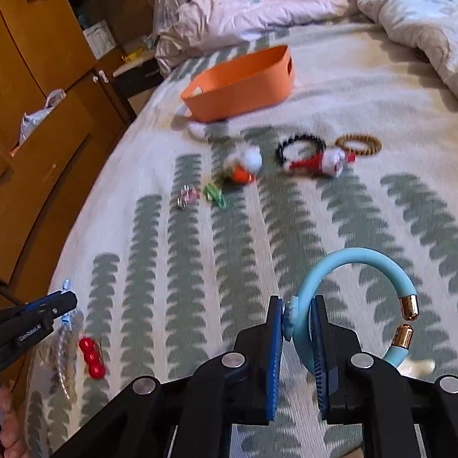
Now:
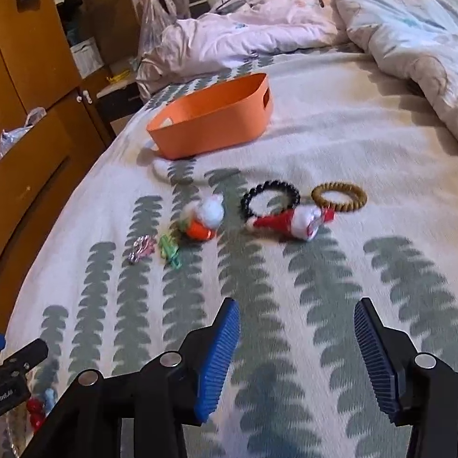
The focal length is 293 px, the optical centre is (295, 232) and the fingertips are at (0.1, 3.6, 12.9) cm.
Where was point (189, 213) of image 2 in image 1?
[232, 162]
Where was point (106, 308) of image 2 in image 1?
[157, 248]
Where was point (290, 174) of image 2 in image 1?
[316, 128]
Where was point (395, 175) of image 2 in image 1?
[405, 127]
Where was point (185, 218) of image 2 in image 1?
[229, 166]
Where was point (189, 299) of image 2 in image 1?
[237, 231]
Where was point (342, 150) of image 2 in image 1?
[359, 108]
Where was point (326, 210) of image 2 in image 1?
[349, 154]
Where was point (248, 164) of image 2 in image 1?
[279, 122]
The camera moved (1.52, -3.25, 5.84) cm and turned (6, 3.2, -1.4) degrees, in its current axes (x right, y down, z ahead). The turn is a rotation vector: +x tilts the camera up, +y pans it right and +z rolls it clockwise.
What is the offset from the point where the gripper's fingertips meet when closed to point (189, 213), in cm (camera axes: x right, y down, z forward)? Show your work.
Match in image 1: (232, 162)
Lens distortion: too large to triangulate
Depth ≈ 28.6 cm
Right of the camera ≈ -10.9 cm
Down from the camera ≈ -1.9 cm
From the fingertips = (right, down, depth) - fingertips = (-10.9, -1.9, 28.6) - (0.1, 3.6, 12.9) = (-11.0, -5.5, 15.7) cm
Between the fingers? no
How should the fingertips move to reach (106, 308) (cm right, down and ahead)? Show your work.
Match in image 1: (157, 248)
Lens distortion: too large to triangulate
Depth ≈ 25.6 cm
Right of the camera ≈ -20.1 cm
Down from the camera ≈ 8.1 cm
From the fingertips = (right, down, depth) - fingertips = (-20.1, 8.1, 25.6) - (0.1, 3.6, 12.9) = (-20.2, 4.5, 12.7) cm
Between the fingers? no
